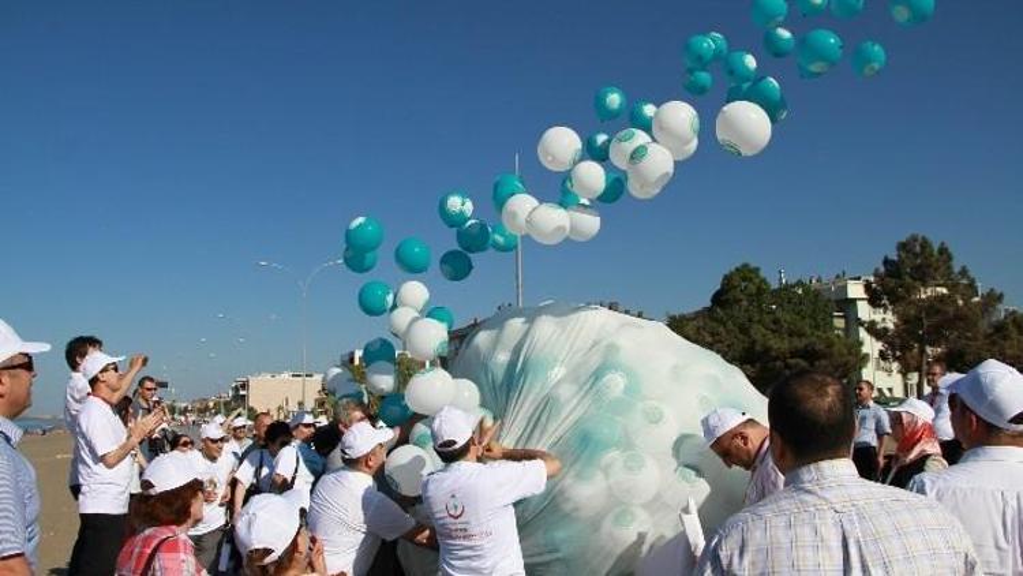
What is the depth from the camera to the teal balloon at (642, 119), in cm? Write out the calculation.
Edges: (647, 100), (638, 128)
Physical span across the line of sight ≈ 23.4 cm
Span in pixels = sqrt((647 - 638)^2 + (128 - 100)^2) = 29 px
Focal length ≈ 860 px
Depth = focal length * physical span / span in pixels = 860 * 23.4 / 29 = 693.9 cm
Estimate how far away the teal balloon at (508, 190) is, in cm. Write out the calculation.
Edges: (492, 199), (521, 179)
Physical span across the line of sight ≈ 28.5 cm
Span in pixels = sqrt((521 - 492)^2 + (199 - 179)^2) = 35 px
Depth = focal length * physical span / span in pixels = 860 * 28.5 / 35 = 700.3 cm
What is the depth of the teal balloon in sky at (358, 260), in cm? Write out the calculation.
Edges: (342, 259), (378, 259)
Physical span across the line of sight ≈ 31.2 cm
Span in pixels = 378 - 342 = 36 px
Depth = focal length * physical span / span in pixels = 860 * 31.2 / 36 = 745.3 cm
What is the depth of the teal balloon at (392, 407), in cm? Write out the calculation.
Edges: (376, 413), (413, 413)
Physical span across the line of sight ≈ 28.8 cm
Span in pixels = 413 - 376 = 37 px
Depth = focal length * physical span / span in pixels = 860 * 28.8 / 37 = 669.4 cm
